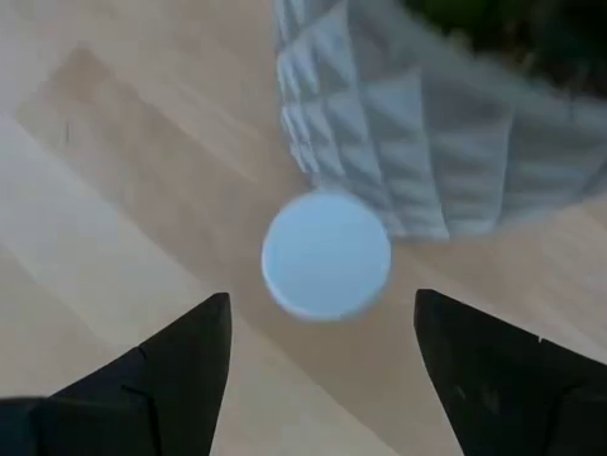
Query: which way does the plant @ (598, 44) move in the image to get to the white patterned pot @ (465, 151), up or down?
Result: down
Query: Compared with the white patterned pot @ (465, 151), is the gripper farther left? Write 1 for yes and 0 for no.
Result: 1
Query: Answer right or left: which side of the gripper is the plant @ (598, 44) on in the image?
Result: right
